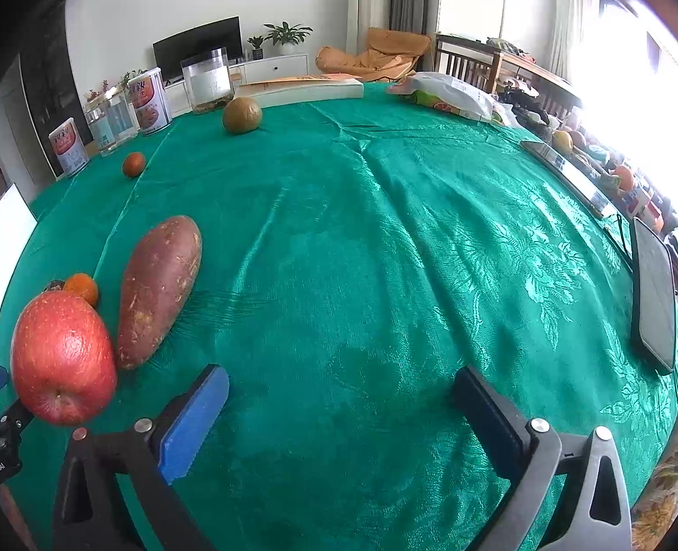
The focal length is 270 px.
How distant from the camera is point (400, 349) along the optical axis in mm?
119

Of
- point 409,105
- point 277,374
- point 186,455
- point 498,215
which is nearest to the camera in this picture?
point 186,455

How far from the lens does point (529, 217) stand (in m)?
0.186

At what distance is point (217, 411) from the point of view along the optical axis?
9.3cm

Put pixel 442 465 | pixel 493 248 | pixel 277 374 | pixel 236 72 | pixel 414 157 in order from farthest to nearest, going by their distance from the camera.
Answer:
pixel 236 72, pixel 414 157, pixel 493 248, pixel 277 374, pixel 442 465

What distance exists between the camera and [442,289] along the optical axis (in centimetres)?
13.9

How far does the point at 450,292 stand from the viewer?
138 millimetres

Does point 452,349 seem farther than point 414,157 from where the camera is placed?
No

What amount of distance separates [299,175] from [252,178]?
0.041 meters

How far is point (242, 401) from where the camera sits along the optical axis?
0.104 meters

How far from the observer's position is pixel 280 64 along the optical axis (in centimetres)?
193.9

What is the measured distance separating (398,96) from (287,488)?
20.43 inches

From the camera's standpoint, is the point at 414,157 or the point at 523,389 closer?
the point at 523,389

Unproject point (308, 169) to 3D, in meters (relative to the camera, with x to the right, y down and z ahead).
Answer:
(-0.026, -0.091, 0.215)

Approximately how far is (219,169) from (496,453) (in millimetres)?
283

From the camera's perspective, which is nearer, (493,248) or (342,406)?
(342,406)

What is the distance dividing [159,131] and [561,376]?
59.5 cm

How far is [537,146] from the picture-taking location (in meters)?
0.283

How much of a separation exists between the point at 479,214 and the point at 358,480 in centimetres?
18.9

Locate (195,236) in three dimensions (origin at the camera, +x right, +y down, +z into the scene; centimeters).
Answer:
(-8.0, -2.3, 13.4)

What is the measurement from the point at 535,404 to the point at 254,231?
0.193 m

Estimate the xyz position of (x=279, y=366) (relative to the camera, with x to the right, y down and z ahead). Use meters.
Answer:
(-0.027, 0.041, 0.114)

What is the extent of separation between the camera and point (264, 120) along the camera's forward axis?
305mm
